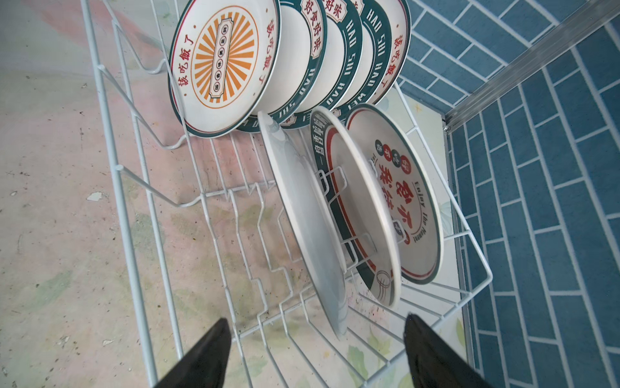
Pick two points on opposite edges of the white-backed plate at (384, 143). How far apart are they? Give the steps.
Actual size ≈ 15.8 cm
Opposite edges: (369, 104), (434, 276)
Size in pixels = sqrt((434 - 369)^2 + (276 - 104)^2) = 184 px
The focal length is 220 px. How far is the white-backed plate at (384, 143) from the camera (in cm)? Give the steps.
Distance = focal length * actual size / size in pixels = 220 * 15.8 / 184 = 18.9 cm
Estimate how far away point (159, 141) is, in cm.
27.5
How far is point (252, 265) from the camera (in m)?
0.27
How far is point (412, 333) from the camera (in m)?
0.08
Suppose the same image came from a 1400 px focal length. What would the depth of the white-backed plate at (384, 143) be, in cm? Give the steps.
Distance = focal length * actual size / size in pixels = 1400 * 15.8 / 184 = 120.2 cm
